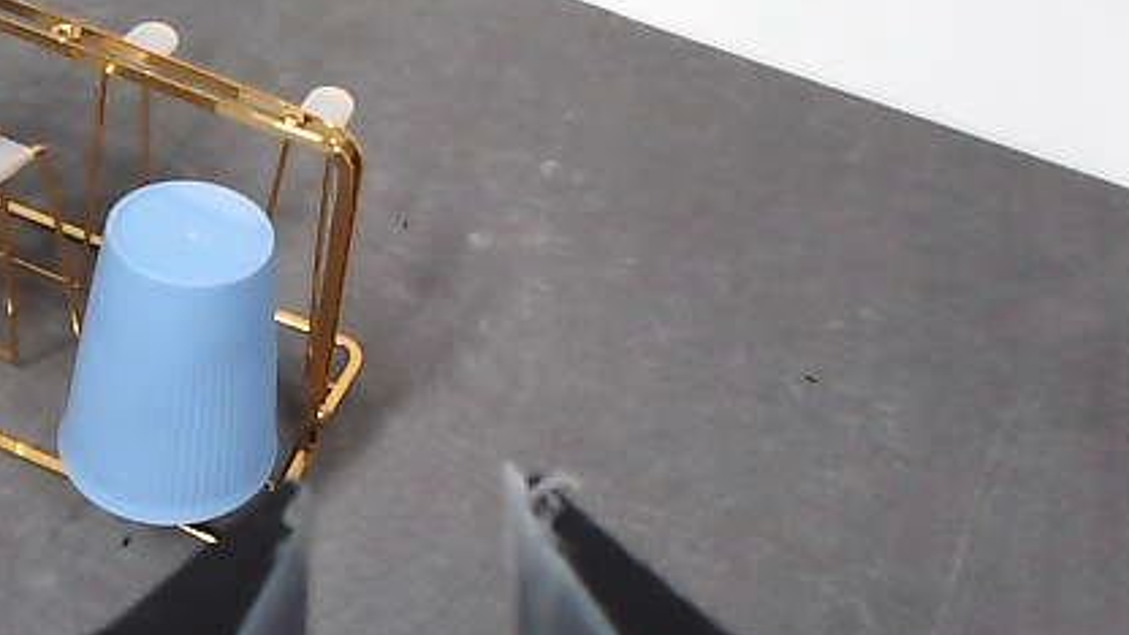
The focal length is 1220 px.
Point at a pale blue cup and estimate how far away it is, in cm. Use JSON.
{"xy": [172, 405], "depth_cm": 41.1}
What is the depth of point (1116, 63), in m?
0.754
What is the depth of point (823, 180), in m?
0.740
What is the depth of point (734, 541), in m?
0.537
